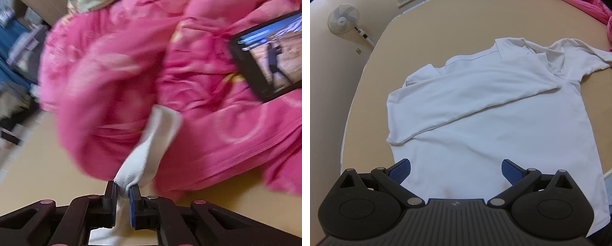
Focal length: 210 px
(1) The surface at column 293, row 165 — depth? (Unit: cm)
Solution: 15.3
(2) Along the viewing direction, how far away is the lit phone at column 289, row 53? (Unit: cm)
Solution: 17.5
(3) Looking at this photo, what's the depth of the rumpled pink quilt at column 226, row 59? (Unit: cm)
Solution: 19.9
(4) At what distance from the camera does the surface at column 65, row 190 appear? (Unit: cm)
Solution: 38.8
